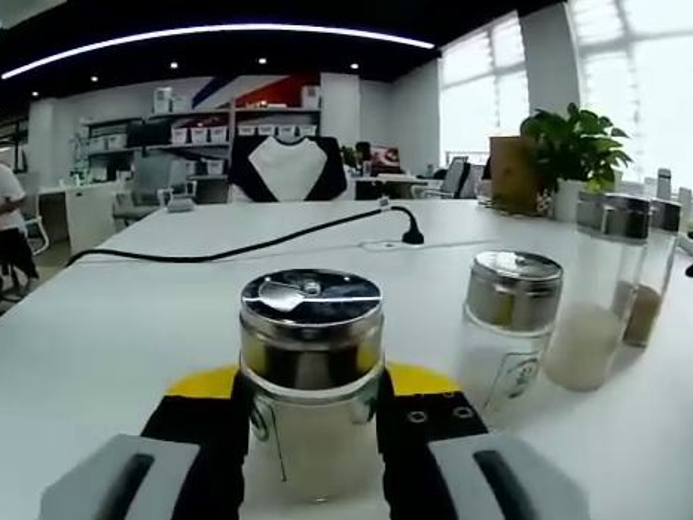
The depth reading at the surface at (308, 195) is 1.17m.
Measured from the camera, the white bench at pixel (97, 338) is 0.18m away.
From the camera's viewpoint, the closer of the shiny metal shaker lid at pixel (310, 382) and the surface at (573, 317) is the shiny metal shaker lid at pixel (310, 382).
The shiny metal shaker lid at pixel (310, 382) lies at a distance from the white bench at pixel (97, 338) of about 0.21m.
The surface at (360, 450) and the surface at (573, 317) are 0.14m apart.
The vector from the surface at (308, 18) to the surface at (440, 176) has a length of 2.54m.
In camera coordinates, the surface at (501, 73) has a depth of 2.66m.
